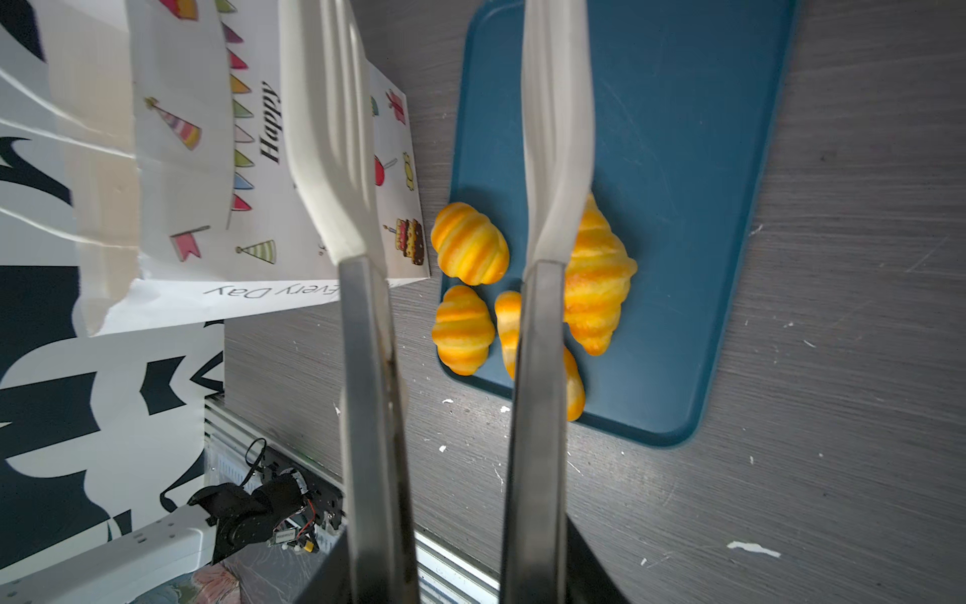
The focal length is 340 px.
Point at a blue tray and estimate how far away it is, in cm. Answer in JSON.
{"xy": [686, 59], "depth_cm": 27.1}
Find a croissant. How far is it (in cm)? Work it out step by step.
Location: (471, 248)
Endpoints: (434, 225), (506, 271)
Apparent span = sqrt((506 - 434)^2 + (271 - 225)^2) = 85 px
True span: about 8.5 cm
Distance from the camera = focal length * true span / apparent span = 340 * 8.5 / 85 = 34.0 cm
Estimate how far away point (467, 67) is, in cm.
36.1
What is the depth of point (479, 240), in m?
0.329
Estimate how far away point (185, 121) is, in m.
0.196
